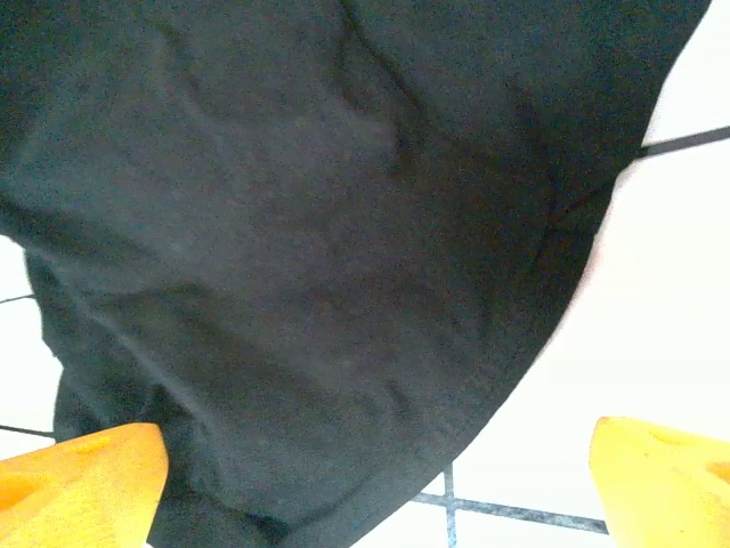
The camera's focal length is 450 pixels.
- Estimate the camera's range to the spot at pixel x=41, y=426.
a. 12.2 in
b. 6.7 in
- a
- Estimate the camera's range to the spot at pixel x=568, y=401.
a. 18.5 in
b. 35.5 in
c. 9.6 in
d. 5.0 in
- d
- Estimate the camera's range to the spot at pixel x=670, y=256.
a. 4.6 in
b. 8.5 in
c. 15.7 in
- a
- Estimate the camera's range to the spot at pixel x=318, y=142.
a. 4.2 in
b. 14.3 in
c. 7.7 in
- c
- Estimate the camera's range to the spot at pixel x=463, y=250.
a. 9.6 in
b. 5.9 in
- b
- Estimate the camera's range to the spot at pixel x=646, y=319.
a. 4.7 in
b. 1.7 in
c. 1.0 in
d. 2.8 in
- a
